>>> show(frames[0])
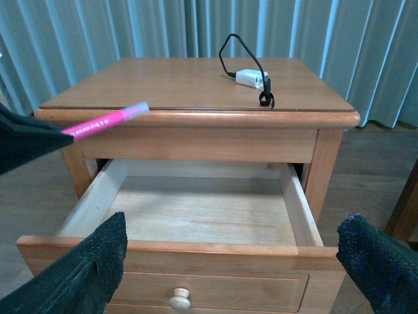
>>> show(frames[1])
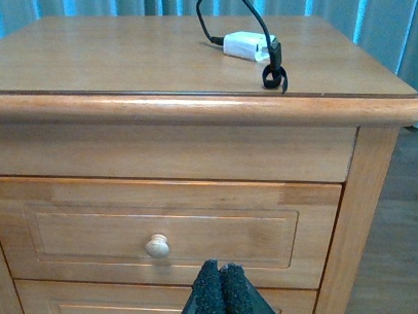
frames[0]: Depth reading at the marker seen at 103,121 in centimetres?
24.9
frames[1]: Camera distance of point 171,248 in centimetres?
44.8
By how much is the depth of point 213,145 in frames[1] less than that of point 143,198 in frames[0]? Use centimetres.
12.8
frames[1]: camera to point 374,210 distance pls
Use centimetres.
42.5
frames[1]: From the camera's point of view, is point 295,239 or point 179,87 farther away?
point 295,239
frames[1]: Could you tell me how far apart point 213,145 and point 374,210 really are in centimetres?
18.0
